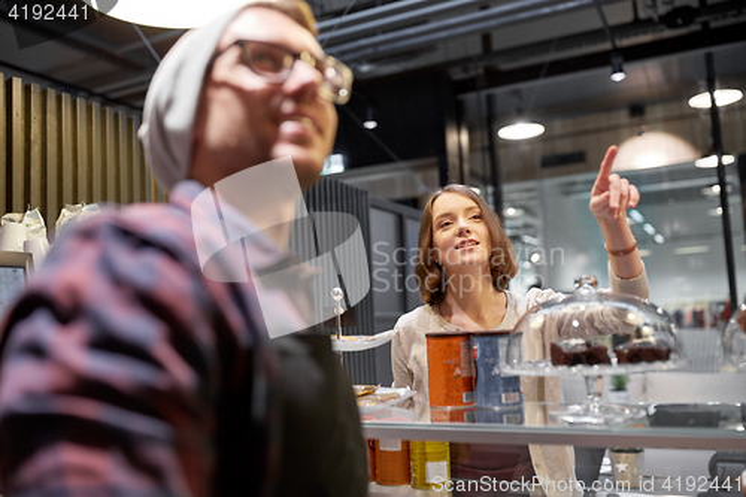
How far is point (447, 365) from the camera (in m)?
1.153
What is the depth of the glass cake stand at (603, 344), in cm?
102.7
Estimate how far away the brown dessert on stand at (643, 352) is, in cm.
99.7
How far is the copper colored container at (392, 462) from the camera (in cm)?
117.7
